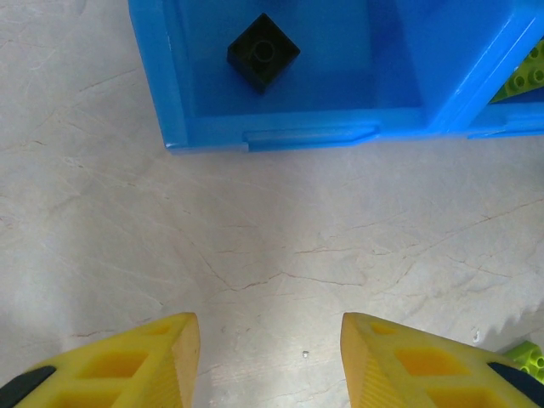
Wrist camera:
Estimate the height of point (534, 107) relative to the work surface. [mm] 56
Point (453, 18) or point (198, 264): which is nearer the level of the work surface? point (198, 264)
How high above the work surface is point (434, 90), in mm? 61
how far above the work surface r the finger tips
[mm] 134
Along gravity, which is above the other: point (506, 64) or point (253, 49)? point (506, 64)
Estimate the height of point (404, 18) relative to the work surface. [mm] 37
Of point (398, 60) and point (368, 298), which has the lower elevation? point (368, 298)
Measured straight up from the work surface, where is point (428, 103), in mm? 56
